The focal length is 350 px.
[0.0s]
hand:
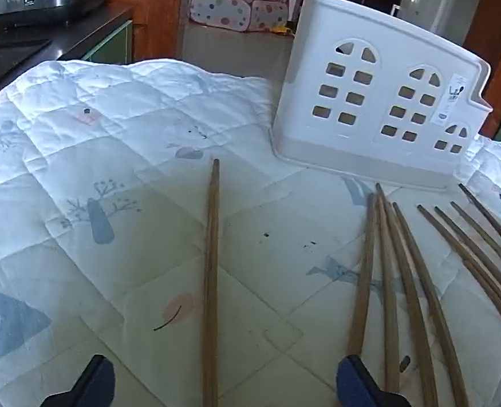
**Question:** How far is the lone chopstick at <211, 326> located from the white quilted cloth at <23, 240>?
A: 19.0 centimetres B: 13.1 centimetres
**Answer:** B

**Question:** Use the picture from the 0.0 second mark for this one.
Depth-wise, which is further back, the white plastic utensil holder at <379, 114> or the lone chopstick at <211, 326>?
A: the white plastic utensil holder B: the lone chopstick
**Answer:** A

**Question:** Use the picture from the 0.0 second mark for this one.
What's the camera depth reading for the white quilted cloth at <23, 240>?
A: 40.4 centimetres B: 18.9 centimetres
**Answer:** B

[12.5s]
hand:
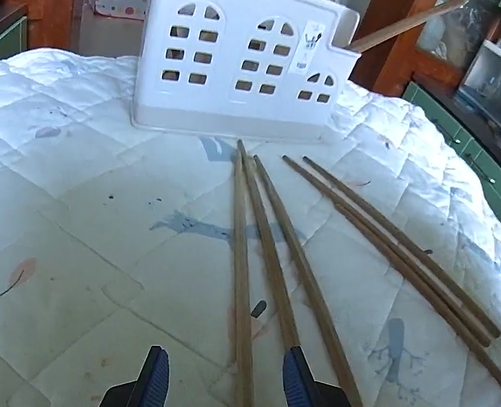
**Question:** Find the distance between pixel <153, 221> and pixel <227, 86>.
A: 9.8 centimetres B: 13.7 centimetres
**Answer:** B

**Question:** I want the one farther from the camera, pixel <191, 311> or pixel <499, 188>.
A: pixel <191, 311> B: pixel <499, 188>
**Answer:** B

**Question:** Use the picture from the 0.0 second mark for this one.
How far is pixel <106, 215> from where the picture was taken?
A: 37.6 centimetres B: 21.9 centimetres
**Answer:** B

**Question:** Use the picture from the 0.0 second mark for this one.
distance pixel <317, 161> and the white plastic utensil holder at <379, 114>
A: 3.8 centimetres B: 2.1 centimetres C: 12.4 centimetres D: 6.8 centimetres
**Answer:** D

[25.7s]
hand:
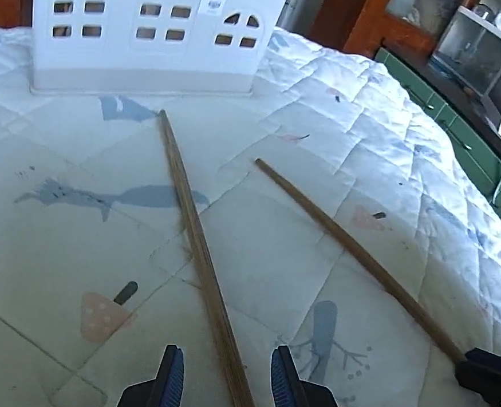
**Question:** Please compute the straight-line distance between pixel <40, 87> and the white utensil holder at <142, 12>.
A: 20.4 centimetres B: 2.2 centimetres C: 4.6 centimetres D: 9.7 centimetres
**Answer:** D

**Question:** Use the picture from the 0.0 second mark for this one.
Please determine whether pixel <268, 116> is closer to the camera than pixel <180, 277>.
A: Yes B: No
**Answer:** B

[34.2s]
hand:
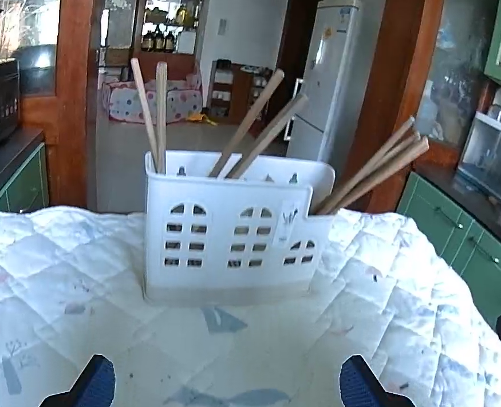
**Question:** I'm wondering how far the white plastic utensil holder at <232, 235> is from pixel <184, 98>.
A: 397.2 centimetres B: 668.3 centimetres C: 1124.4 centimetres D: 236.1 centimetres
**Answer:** A

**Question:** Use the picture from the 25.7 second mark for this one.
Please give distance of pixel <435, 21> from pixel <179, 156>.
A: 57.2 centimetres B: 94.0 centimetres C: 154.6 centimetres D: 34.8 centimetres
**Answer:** C

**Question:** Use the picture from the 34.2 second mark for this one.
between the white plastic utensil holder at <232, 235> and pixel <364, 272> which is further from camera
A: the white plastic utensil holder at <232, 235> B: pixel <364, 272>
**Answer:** B

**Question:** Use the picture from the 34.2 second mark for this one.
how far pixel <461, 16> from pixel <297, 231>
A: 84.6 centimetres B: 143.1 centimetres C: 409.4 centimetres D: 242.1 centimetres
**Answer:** B

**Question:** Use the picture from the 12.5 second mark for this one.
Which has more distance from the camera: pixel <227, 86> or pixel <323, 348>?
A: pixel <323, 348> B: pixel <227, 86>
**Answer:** B

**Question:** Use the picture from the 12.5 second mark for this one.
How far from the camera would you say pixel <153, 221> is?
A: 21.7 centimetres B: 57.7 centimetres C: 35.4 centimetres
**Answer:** A

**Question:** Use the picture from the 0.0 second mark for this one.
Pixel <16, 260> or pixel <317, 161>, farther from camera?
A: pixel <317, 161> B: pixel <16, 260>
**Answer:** A

